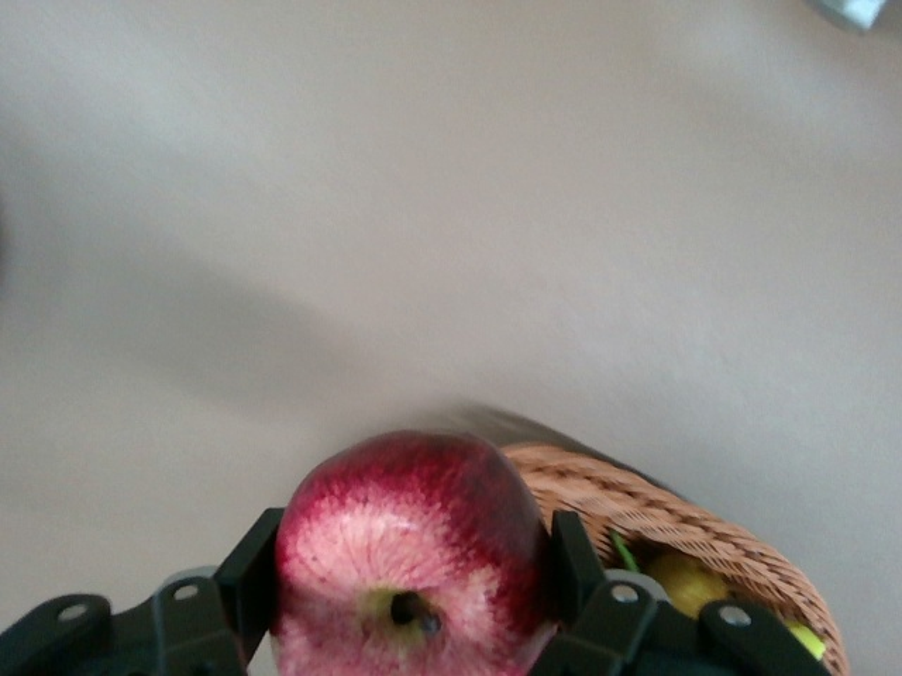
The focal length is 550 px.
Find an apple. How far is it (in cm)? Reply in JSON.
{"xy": [415, 542], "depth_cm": 11.3}
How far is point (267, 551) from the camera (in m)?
0.135
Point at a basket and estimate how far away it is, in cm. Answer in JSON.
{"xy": [612, 499], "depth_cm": 30.9}
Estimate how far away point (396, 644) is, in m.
0.116
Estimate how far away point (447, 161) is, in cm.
32.9
